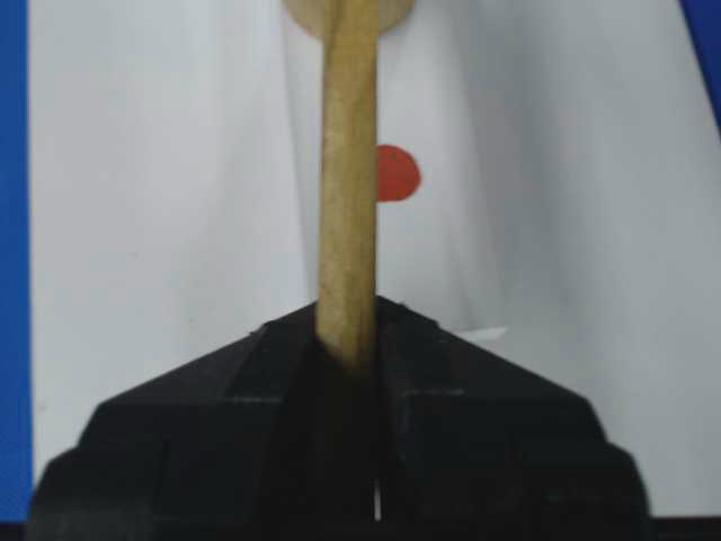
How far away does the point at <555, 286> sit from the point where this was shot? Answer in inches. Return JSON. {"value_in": 9.0}
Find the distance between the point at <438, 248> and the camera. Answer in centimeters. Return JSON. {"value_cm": 22.3}
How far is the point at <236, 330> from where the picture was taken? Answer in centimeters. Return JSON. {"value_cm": 22.6}
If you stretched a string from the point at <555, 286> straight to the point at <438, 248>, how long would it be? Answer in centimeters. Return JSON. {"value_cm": 4.0}
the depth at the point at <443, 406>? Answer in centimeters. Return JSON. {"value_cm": 8.6}
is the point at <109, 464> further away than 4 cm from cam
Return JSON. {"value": true}
